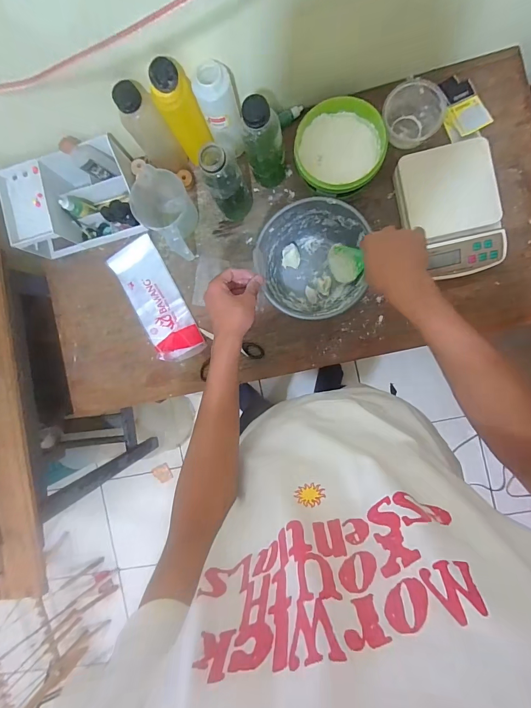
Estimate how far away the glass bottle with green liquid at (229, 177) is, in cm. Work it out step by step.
Edge pixels: (206, 145), (245, 218)
True size ≈ 14.2 cm
Apparent size = √((245 − 206)² + (218 − 145)²) = 83 px
Focal length ≈ 350 px
Depth = focal length × true size / apparent size = 350 × 14.2 / 83 = 59.9 cm
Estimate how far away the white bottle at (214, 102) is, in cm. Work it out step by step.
Edge pixels: (204, 62), (241, 154)
True size ≈ 16.8 cm
Apparent size = √((241 − 204)² + (154 − 62)²) = 99 px
Depth = focal length × true size / apparent size = 350 × 16.8 / 99 = 59.4 cm
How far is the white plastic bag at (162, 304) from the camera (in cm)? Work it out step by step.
Edge pixels: (126, 245), (188, 358)
True size ≈ 26.2 cm
Apparent size = √((188 − 126)² + (358 − 245)²) = 129 px
Depth = focal length × true size / apparent size = 350 × 26.2 / 129 = 71.1 cm
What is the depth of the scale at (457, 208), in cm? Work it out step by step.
Edge pixels: (437, 147), (464, 276)
True size ≈ 23.5 cm
Apparent size = √((464 − 437)² + (276 − 147)²) = 132 px
Depth = focal length × true size / apparent size = 350 × 23.5 / 132 = 62.3 cm
